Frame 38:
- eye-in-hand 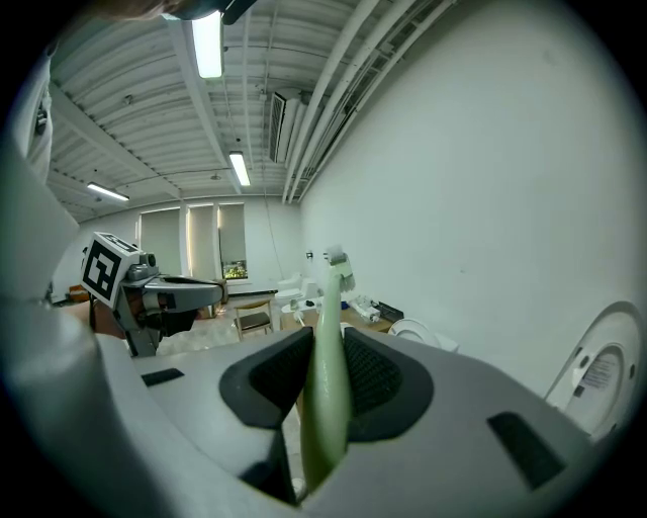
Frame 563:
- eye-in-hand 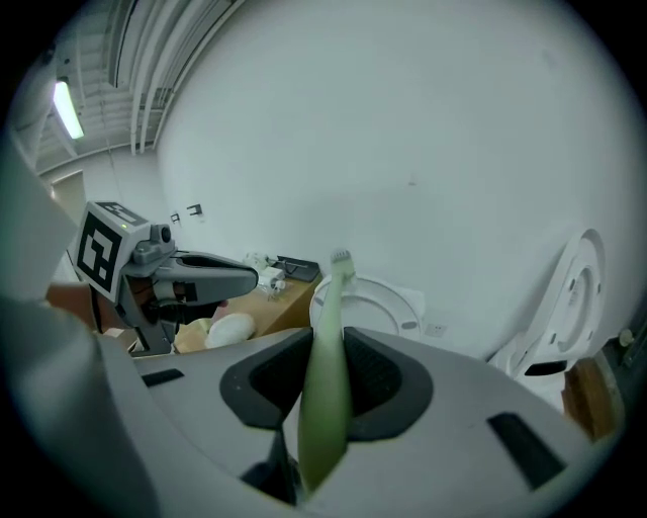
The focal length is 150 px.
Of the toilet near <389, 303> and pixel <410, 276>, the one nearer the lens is the toilet near <389, 303>.
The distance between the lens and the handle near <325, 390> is 7 cm.
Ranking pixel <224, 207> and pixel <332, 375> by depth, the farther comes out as pixel <224, 207>.
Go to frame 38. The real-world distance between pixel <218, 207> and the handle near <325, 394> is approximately 508 cm.
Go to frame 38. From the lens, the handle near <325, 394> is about 7 cm away.
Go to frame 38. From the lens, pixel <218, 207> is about 380 cm away.
